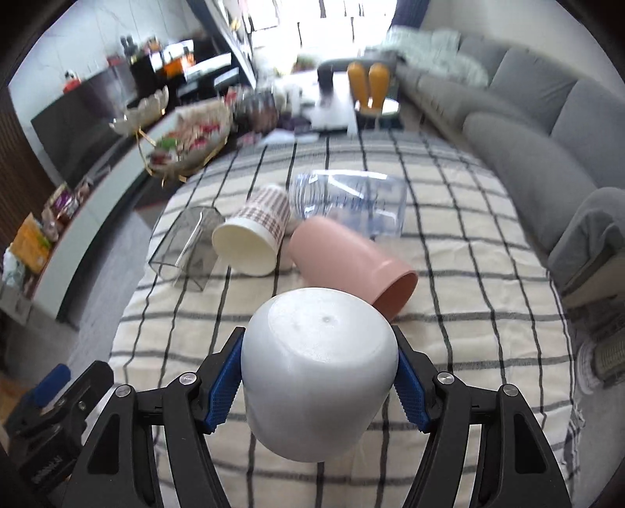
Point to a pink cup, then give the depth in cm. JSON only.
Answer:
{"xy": [348, 260], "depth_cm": 17.9}

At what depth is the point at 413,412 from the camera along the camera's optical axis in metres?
0.07

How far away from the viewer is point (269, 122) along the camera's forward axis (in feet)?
2.13

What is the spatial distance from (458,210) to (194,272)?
350 millimetres

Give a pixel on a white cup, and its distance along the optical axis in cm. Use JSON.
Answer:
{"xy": [316, 367], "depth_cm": 7.1}

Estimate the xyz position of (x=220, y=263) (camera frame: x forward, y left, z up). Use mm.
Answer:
(276, 115, 6)

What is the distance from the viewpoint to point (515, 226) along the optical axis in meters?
0.25

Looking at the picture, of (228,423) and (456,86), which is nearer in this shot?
(228,423)

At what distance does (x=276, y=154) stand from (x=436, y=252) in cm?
32.4

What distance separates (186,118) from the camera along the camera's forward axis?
0.60m

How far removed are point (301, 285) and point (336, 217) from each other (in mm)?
78

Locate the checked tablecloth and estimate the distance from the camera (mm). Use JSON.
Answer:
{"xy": [469, 313], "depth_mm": 200}

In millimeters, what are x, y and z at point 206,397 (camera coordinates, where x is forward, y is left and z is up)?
(64, 35, -42)

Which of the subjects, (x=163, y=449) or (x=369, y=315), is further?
(x=163, y=449)

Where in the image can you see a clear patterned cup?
[352, 203]

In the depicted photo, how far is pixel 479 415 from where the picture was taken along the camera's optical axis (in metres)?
0.06

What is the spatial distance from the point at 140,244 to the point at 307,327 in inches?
57.22

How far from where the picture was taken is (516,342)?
171 millimetres

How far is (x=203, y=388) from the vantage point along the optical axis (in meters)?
0.07

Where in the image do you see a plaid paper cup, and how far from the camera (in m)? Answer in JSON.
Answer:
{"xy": [254, 238], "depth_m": 0.217}

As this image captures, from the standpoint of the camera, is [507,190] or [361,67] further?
[361,67]

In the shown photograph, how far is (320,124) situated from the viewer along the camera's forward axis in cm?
64.8
